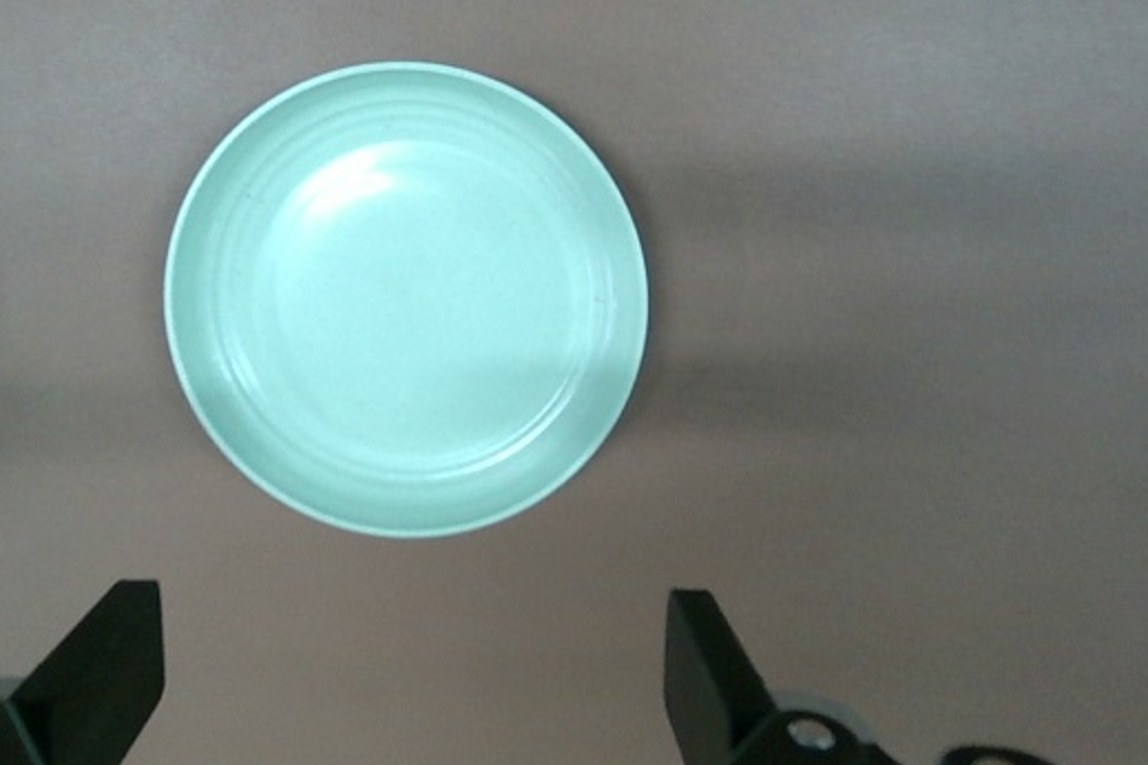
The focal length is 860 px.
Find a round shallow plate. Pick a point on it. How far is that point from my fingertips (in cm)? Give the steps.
Where the fingertips would meet: at (415, 636), depth: about 16.4 cm
Round shallow plate: at (410, 292), depth: about 37.2 cm
Ahead = object depth - fingertip depth = 37.2 - 16.4 = 20.8 cm
Right of the fingertips: about -1.5 cm
Down from the fingertips: about -7.1 cm
Distance = sqrt(ahead^2 + right^2 + down^2) = sqrt(20.8^2 + (-1.5)^2 + (-7.1)^2) = 22.0 cm
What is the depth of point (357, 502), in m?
0.378
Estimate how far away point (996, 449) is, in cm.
38.8
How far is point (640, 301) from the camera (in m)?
0.352
